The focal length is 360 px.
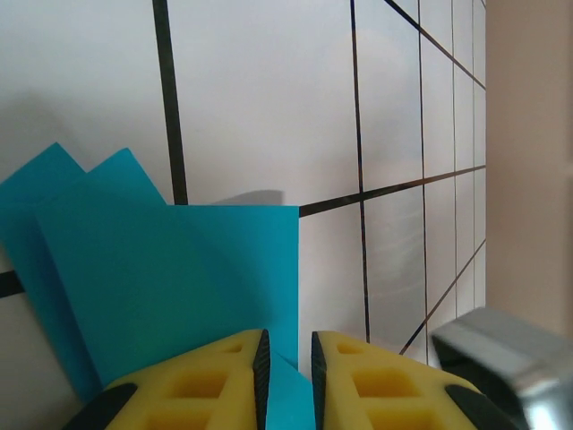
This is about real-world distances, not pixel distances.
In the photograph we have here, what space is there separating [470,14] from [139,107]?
419mm

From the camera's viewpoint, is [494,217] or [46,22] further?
[494,217]

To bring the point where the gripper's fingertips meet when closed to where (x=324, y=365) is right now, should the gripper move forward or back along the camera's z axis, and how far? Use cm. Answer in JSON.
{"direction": "back", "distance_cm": 2.3}

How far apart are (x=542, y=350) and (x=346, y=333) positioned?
0.076 m

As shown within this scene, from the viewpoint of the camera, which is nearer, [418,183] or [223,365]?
[223,365]

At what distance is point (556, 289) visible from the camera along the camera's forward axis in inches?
19.86

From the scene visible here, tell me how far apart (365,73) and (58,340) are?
6.22 inches

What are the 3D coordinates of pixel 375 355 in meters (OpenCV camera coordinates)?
(0.019, 0.029, 0.075)

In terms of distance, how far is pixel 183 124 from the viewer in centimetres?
8.5

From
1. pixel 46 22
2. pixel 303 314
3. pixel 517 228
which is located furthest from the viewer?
pixel 517 228

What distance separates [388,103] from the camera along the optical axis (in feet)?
0.620

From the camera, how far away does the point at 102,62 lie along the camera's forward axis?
69mm

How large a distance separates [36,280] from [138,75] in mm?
45

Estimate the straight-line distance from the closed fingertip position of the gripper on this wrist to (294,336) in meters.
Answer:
0.009

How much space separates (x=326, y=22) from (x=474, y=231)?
0.358 m

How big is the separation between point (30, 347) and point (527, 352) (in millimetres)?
116

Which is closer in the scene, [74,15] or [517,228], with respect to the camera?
[74,15]

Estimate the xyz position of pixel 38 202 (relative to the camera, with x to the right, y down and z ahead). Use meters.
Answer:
(-0.042, -0.003, 0.060)

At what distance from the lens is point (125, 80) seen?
0.073 m

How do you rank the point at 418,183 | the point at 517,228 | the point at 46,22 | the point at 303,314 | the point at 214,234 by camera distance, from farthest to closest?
1. the point at 517,228
2. the point at 418,183
3. the point at 303,314
4. the point at 214,234
5. the point at 46,22

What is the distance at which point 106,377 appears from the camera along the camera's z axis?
0.222 ft

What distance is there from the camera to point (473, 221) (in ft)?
1.335

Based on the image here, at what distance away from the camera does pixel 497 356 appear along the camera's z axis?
98 mm

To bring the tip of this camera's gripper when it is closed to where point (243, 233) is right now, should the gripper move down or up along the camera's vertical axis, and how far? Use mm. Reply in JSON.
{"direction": "up", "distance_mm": 30}

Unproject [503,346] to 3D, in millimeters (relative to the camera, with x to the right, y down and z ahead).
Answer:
(63, 37, 101)

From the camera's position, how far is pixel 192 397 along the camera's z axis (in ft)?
0.233

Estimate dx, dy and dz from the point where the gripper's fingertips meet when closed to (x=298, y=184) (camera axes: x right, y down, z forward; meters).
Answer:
(0.003, -0.045, 0.030)
